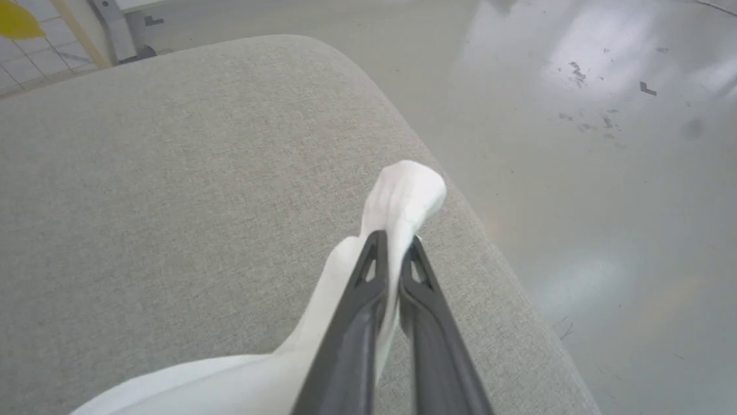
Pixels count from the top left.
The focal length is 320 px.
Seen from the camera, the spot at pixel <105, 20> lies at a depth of 70.3 centimeters.
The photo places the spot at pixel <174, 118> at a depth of 27.5 centimeters.
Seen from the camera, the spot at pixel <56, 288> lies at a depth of 19.5 centimeters.
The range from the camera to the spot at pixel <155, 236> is 21.5 centimeters.
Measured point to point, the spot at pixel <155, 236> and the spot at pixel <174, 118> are 11.4 centimeters apart.
